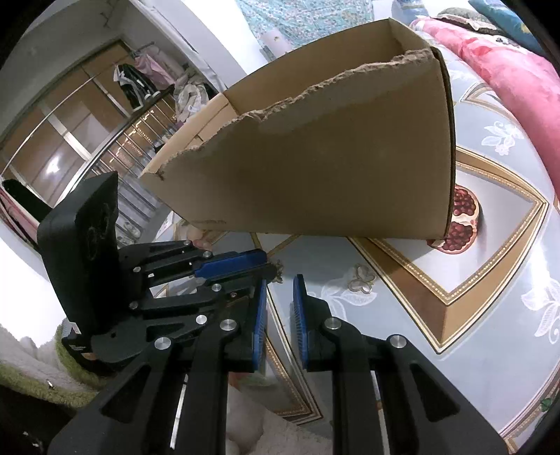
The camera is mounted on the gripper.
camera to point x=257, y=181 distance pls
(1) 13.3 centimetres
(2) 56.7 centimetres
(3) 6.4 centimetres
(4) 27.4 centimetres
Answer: 1
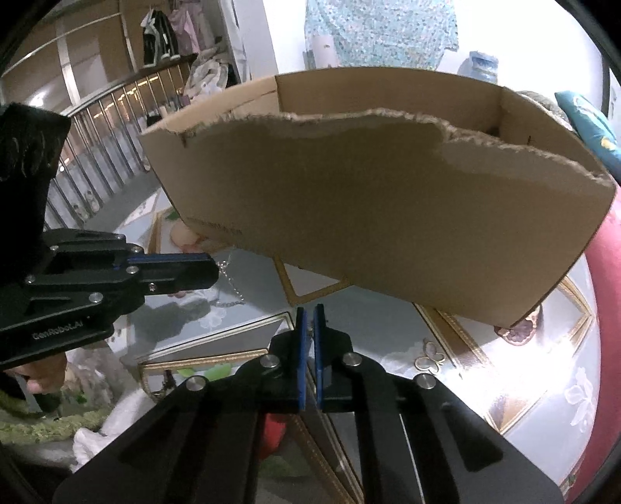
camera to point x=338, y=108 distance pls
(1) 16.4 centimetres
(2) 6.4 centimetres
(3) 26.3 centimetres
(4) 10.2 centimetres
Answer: 3
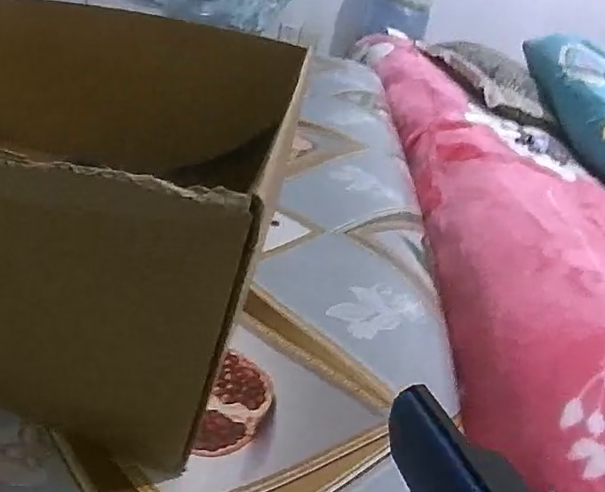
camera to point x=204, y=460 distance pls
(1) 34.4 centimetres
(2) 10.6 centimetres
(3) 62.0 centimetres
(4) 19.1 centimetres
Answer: 4
